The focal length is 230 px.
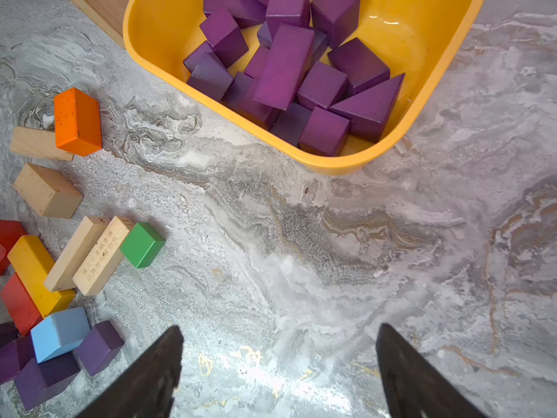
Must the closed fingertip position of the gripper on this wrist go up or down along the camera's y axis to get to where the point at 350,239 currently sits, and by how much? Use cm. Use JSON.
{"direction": "up", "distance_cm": 2.6}

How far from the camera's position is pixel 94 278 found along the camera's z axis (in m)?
0.228

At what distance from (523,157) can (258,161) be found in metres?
0.204

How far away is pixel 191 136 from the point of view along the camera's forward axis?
24.2 cm

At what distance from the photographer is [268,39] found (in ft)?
0.703

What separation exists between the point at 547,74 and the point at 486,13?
0.065 meters

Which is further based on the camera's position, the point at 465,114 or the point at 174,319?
the point at 174,319

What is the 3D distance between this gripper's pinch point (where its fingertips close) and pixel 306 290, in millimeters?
104

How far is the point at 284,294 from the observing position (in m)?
0.200

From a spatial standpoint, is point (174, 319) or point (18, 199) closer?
point (174, 319)

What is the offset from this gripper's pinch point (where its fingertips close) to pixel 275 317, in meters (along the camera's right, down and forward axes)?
(-0.002, 0.036, 0.103)

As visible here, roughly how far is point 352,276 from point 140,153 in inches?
9.66

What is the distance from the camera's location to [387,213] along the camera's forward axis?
0.624 feet

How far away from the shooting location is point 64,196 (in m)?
0.245

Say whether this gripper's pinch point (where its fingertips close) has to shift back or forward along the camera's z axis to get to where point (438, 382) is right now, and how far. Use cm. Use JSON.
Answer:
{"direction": "back", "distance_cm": 2.8}

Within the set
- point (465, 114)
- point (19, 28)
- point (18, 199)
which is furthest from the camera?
point (19, 28)

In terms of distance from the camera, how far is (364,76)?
0.183 m

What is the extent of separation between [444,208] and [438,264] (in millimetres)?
40

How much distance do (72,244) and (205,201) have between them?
0.137 m

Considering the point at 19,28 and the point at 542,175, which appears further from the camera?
the point at 19,28

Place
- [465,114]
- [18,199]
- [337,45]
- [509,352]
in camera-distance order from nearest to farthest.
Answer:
[509,352] < [465,114] < [337,45] < [18,199]

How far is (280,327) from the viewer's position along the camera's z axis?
19.7cm

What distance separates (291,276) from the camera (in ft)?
0.658

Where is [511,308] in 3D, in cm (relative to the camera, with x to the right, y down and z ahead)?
(16.0, 6.4, 16.4)

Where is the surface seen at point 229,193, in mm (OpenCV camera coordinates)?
(-46, -14, 224)

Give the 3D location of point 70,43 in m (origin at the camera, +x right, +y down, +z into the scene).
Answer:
(-0.278, -0.205, 0.305)

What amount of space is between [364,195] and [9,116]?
46.7 centimetres
